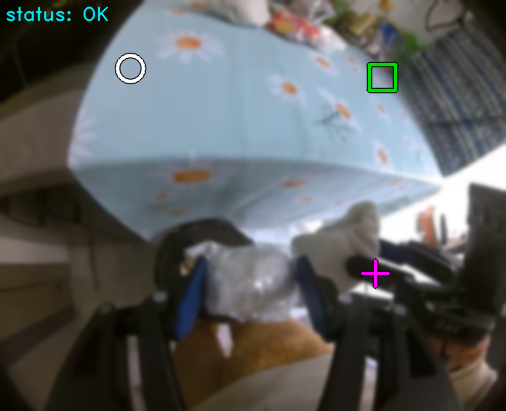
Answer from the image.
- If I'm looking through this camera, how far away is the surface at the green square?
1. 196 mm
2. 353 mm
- 2
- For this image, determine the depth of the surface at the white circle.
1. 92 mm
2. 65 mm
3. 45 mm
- 1
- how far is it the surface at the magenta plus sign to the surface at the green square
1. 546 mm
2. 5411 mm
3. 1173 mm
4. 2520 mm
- 1
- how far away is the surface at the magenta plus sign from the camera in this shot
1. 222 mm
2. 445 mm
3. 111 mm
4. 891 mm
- 3
